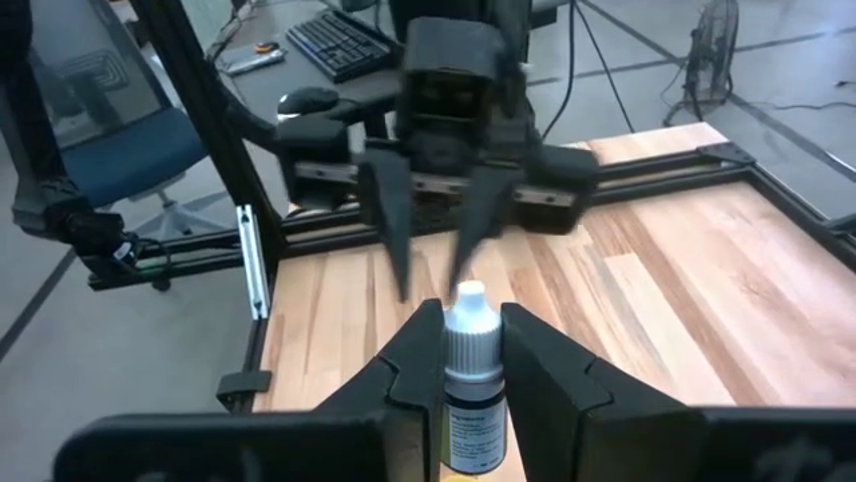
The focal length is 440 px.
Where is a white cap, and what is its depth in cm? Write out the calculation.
Location: (474, 323)
Edges: (473, 281), (473, 382)
Apparent size = 382 - 281 = 101 px
True size ≈ 2.3 cm
Distance = focal length · true size / apparent size = 440 · 2.3 / 101 = 10.0 cm
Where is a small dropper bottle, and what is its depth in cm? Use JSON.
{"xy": [474, 410], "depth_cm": 10.2}
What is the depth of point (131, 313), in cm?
178.3
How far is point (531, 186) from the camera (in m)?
0.266
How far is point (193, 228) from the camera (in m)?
1.987
